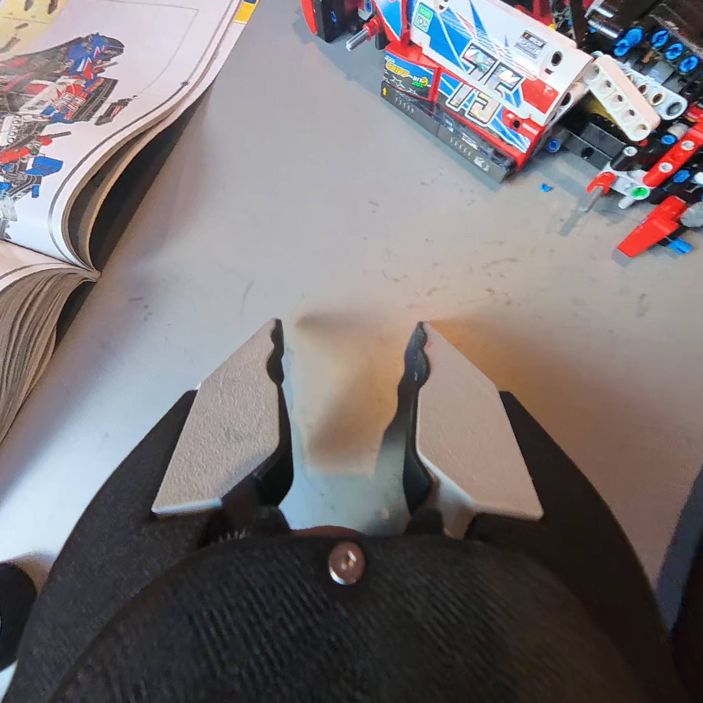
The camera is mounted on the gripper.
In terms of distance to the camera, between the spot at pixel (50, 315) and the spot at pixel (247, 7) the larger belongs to the spot at pixel (247, 7).
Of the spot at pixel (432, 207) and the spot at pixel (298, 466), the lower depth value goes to the spot at pixel (298, 466).
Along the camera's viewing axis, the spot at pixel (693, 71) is 5 inches out.
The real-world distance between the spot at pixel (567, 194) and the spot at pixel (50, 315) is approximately 11 inches.
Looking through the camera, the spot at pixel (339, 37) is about 8 inches away.
